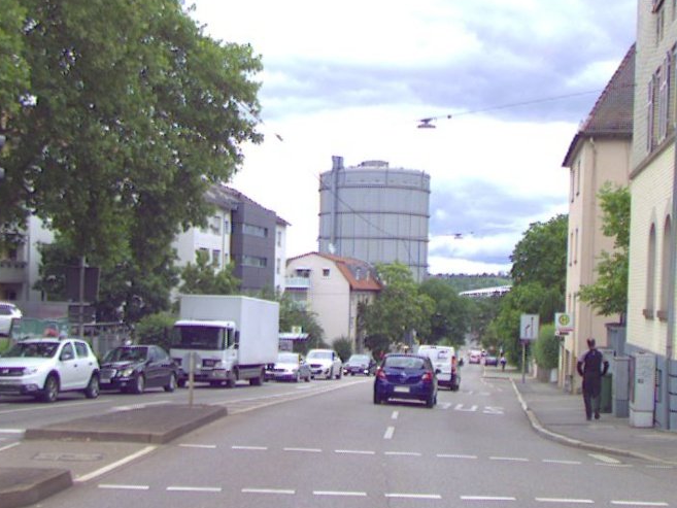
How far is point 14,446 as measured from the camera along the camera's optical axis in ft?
41.4

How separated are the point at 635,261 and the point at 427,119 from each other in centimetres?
638

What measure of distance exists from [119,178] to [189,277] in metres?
39.5

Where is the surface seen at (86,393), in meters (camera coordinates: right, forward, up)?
(-6.53, 25.71, -3.45)

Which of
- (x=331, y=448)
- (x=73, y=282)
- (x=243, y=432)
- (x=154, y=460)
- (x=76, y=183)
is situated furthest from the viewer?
(x=73, y=282)

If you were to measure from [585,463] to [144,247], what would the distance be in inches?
1012

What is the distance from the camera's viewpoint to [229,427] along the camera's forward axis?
16621mm

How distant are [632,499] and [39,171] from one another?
2263 centimetres

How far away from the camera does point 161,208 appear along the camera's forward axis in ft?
108

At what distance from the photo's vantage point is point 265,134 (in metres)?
34.9

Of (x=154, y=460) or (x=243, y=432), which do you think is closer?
(x=154, y=460)

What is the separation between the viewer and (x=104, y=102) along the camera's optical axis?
92.7 ft

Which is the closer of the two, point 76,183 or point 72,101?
point 72,101

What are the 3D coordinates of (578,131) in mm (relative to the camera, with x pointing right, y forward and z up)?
(9596, 42848, 4735)

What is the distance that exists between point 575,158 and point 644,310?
89.4ft

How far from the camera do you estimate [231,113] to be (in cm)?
3319

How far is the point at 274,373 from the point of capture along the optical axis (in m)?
47.2

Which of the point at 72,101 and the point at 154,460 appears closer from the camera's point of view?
the point at 154,460

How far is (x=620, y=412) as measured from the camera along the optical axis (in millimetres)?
25136

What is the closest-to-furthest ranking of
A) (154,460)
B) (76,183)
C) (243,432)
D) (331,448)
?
1. (154,460)
2. (331,448)
3. (243,432)
4. (76,183)

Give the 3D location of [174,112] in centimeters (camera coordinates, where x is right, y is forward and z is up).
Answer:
(-552, 3399, 451)

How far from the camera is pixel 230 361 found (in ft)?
123

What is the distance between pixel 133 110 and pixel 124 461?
66.9ft
